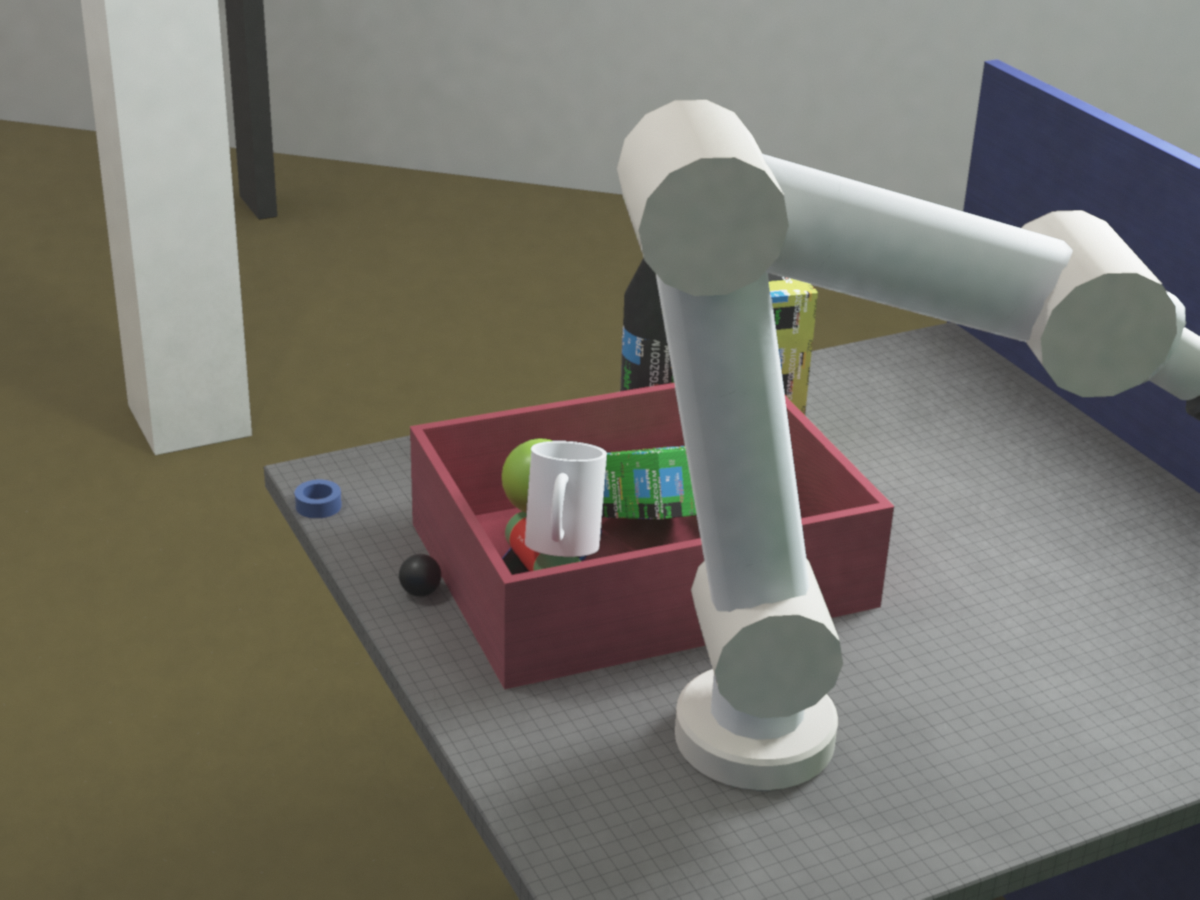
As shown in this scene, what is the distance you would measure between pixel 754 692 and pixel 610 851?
0.587ft

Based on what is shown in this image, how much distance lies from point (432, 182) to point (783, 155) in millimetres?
933

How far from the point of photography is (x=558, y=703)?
1.656 meters

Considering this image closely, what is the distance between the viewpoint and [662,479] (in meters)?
1.763

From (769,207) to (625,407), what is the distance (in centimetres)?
65.8

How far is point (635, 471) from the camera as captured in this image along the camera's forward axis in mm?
1806

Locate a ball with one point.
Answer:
(420, 575)

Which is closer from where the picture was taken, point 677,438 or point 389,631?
point 389,631

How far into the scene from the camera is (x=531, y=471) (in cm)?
172.3

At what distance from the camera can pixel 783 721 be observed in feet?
5.123

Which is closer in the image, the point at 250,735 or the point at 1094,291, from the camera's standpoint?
the point at 1094,291

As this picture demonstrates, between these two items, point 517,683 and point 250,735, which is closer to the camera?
point 517,683

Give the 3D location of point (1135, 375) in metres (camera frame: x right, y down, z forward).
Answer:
(0.421, -0.059, 1.411)

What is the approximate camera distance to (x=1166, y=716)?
1667 millimetres

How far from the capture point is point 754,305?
4.451 feet

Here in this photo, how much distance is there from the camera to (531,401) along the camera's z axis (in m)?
3.745

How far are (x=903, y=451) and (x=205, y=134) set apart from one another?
168.1cm

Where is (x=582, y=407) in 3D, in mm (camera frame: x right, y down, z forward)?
(-19, -45, 1906)
